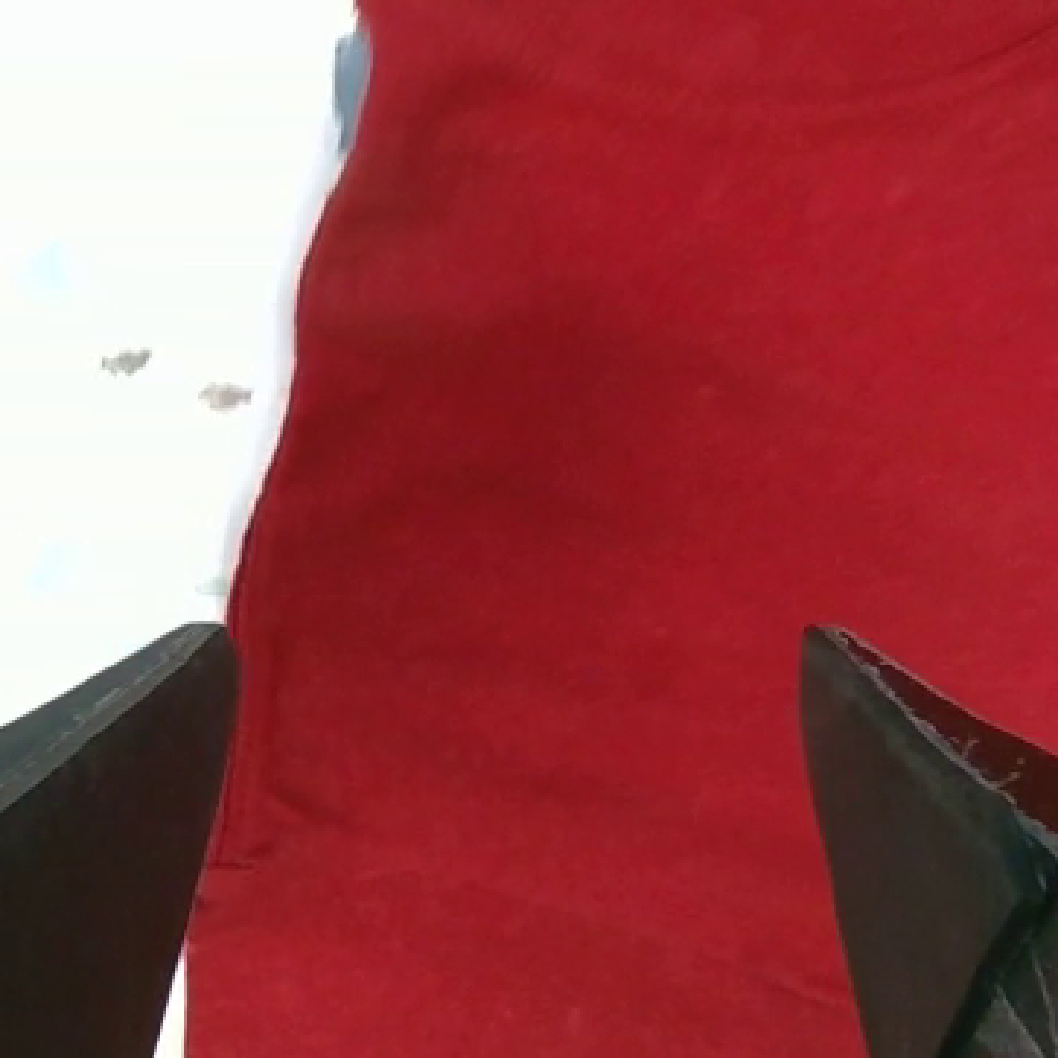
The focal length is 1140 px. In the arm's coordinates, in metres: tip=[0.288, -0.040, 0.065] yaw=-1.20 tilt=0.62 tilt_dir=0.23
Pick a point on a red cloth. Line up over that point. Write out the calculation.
Red cloth: pixel (910, 211)
Where the gripper would land: (492, 527)
Error right in the image ≈ 0.072 m
Error up in the image ≈ 0.056 m
Image right, in the arm's axes = (cos(yaw), sin(yaw)) = (cos(-1.20), sin(-1.20)) = (0.362, -0.932)
Image up, in the arm's axes = (-sin(yaw), cos(yaw)) = (0.932, 0.362)
Move = error right × image right + error up × image up = 0.072 × (0.362, -0.932) + 0.056 × (0.932, 0.362) = (0.078, -0.047) m
New position = tip + move = (0.288, -0.040) + (0.078, -0.047) = (0.366, -0.087) m
Distance to move = √(0.078² + (-0.047)²) = 0.091 m
Lined up already (within 0.02 m)? 0.091 ≥ 0.02, so no
